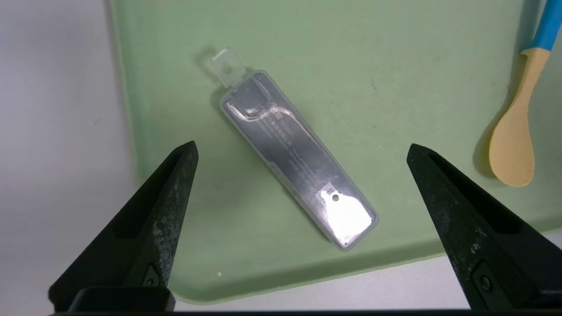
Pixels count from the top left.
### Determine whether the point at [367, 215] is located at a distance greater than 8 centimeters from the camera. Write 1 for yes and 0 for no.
1

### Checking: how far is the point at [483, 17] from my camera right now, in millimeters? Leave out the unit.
210

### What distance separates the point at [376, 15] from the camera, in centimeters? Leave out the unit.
19.5

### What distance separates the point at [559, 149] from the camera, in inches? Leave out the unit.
8.9

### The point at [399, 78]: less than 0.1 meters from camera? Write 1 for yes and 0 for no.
0

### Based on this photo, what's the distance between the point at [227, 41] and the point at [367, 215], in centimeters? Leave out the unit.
14.3

